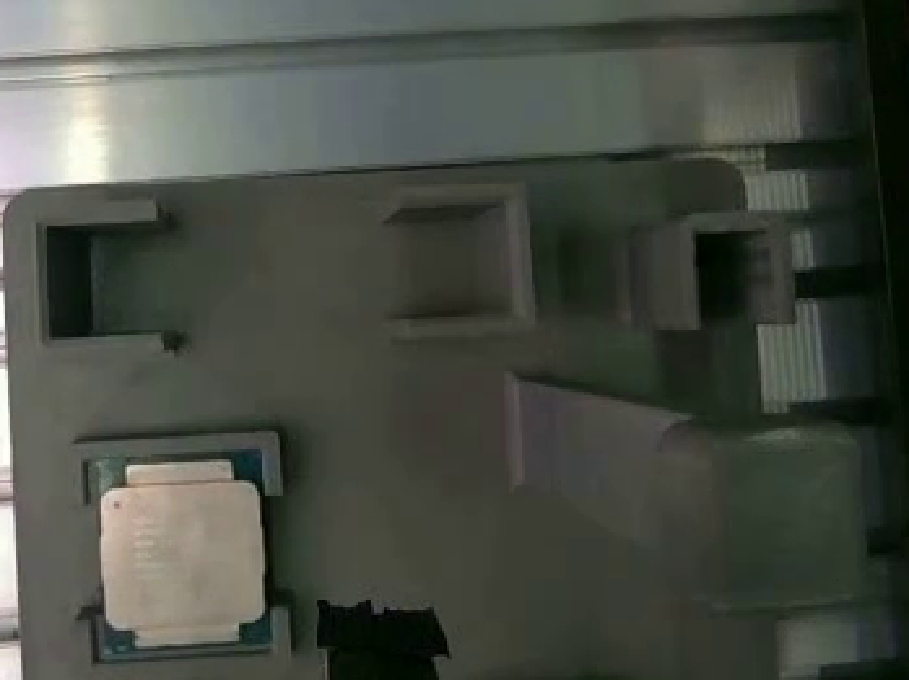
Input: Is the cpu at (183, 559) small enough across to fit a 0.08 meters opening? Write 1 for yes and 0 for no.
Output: 1
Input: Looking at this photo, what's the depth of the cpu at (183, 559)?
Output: The cpu at (183, 559) sits about 0.275 meters away.
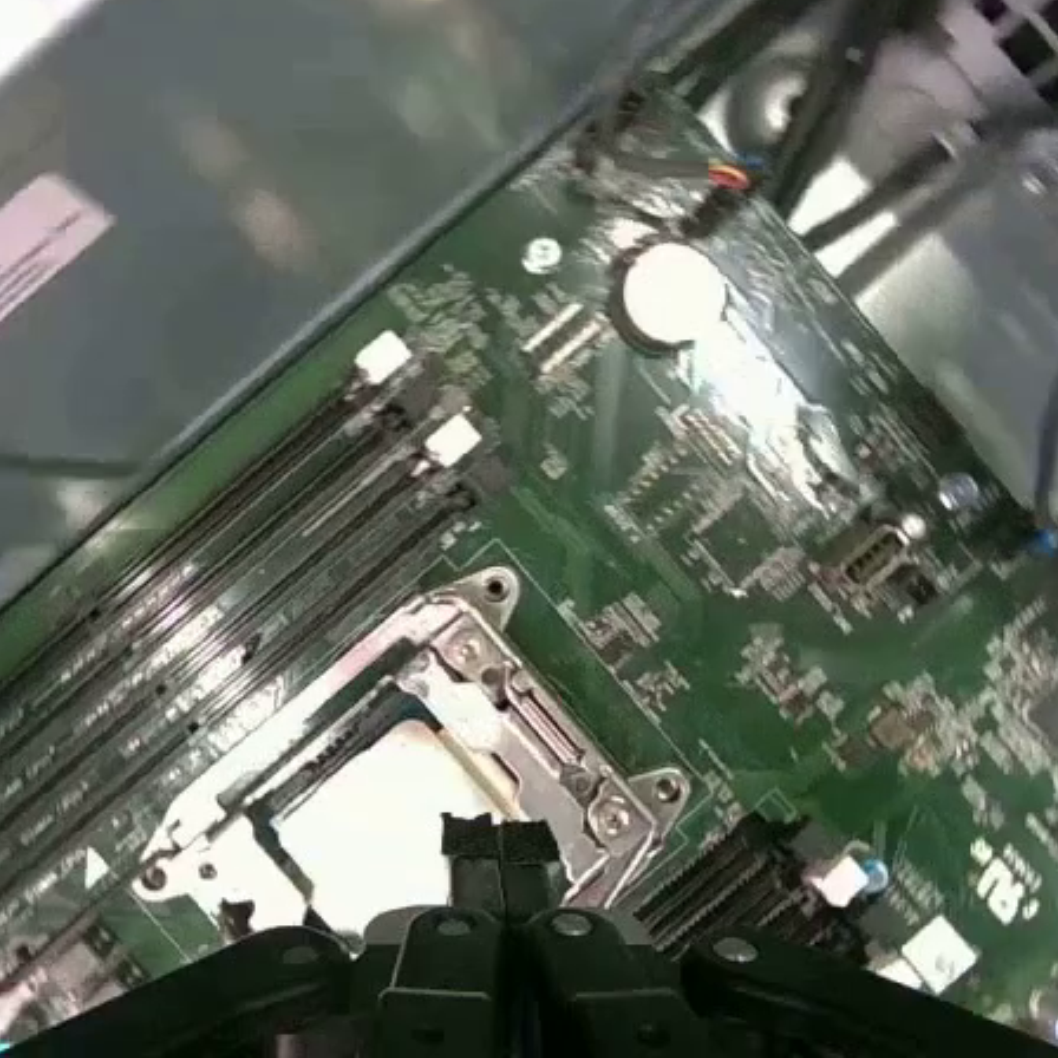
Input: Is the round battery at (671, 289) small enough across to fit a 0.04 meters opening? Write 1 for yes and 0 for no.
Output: 1
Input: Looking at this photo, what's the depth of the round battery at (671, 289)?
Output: The round battery at (671, 289) sits about 0.191 meters away.
